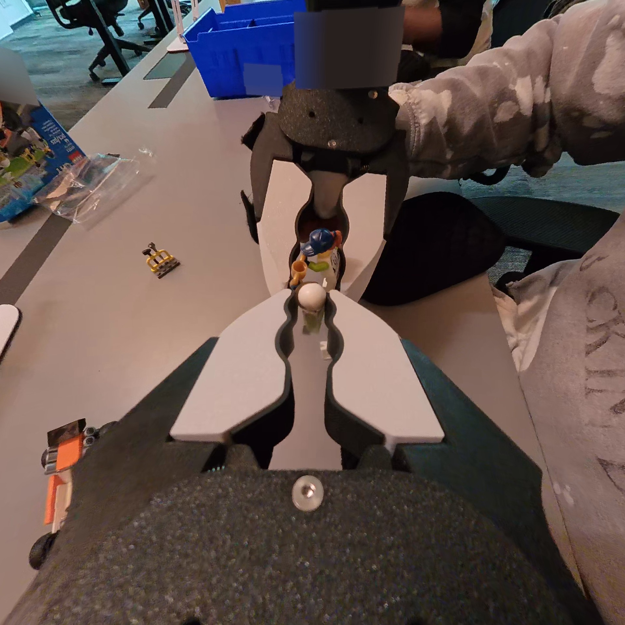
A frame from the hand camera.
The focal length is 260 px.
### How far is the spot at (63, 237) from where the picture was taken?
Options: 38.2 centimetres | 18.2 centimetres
38.2 centimetres

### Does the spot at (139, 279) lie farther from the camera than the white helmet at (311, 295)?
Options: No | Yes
Yes

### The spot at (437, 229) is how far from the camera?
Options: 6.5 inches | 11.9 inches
11.9 inches

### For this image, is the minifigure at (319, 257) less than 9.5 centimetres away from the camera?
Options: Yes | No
No

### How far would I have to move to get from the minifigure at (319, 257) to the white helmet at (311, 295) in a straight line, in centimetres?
3.0 centimetres

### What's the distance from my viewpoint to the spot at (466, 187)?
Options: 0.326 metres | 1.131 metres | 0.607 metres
1.131 metres

